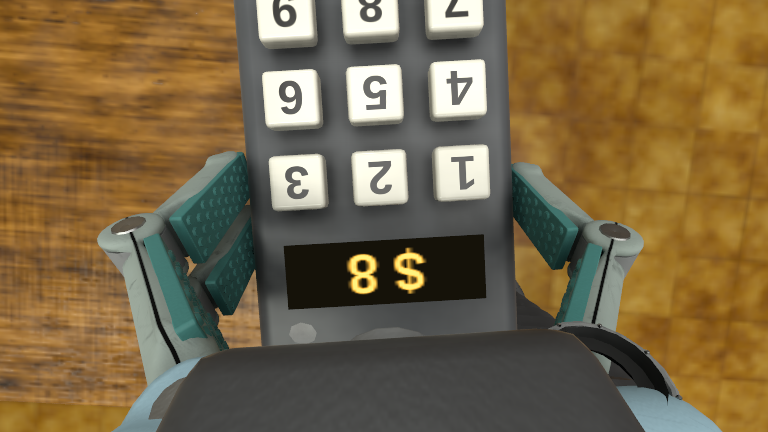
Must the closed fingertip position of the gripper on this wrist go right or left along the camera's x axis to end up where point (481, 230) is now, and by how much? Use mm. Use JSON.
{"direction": "right", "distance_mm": 40}

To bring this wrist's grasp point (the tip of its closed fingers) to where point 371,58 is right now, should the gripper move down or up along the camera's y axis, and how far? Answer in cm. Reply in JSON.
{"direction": "up", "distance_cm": 5.2}

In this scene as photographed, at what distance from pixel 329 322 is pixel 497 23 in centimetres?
13.5

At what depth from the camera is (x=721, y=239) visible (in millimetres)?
1197

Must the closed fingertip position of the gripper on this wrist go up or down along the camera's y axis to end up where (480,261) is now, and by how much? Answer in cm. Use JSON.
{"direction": "down", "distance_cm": 2.8}

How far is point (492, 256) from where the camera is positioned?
0.395ft

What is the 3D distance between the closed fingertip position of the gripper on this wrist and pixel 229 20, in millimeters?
225

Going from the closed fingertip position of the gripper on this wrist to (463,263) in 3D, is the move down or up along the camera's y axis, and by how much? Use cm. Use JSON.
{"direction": "down", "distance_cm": 2.9}

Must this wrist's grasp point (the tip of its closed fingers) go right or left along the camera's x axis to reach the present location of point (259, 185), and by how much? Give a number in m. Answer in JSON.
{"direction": "left", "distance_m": 0.048}

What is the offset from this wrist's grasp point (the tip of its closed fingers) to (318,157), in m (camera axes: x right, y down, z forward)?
(-0.022, -0.011, -0.025)

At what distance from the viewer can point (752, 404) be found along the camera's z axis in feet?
4.098

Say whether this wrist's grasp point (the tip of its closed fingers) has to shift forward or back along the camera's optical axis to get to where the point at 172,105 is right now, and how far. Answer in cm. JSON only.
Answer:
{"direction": "forward", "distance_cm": 11.6}

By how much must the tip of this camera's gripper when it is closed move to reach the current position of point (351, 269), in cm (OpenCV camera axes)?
(-1.2, 3.1, -1.3)

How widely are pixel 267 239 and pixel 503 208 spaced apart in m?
0.095

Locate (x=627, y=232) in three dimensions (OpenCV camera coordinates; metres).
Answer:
(0.071, 0.005, 0.087)

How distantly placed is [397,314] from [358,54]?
0.341 feet

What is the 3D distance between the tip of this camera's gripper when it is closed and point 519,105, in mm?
1208

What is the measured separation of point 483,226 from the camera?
120 mm

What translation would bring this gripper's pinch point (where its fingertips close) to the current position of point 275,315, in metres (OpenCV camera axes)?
(-0.043, 0.050, -0.011)

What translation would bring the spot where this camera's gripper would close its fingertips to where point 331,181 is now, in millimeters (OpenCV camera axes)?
(-20, -4, -14)
